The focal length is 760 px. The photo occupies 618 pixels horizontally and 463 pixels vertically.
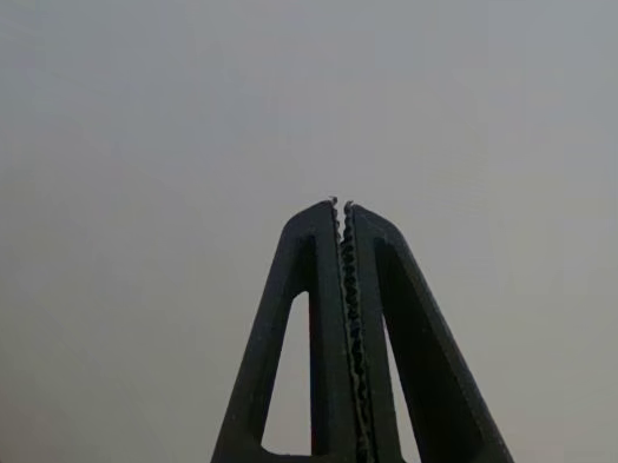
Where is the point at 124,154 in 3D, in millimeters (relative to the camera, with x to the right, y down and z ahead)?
(-126, -52, 511)

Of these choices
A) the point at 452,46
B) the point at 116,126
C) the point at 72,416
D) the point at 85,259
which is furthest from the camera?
the point at 72,416

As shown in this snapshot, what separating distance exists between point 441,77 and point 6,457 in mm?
776

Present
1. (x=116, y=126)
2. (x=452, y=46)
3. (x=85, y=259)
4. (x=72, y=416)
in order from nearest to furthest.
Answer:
(x=452, y=46)
(x=116, y=126)
(x=85, y=259)
(x=72, y=416)

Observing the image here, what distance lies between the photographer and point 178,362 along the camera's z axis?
2.248 ft

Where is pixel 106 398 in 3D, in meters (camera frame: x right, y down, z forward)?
(-0.210, 0.173, 0.767)

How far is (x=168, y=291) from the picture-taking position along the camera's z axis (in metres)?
0.610

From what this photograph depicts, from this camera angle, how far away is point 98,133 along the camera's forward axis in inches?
19.74

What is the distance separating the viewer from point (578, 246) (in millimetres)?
491

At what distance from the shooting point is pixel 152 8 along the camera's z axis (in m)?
0.425

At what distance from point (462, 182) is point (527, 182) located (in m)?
0.038

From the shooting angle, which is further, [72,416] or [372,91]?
[72,416]

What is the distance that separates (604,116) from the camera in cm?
41.9

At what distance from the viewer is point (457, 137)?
1.470 ft

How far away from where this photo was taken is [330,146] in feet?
1.548

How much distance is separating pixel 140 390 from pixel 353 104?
1.382ft

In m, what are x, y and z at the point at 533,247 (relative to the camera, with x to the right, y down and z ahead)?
(0.144, 0.011, 0.498)

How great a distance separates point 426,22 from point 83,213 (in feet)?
0.974

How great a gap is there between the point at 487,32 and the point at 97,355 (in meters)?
0.480

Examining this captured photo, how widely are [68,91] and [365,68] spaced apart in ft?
0.625

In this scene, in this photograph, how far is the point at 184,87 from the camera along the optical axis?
1.509 ft

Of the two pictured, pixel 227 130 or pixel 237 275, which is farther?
pixel 237 275

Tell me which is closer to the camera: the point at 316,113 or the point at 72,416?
the point at 316,113
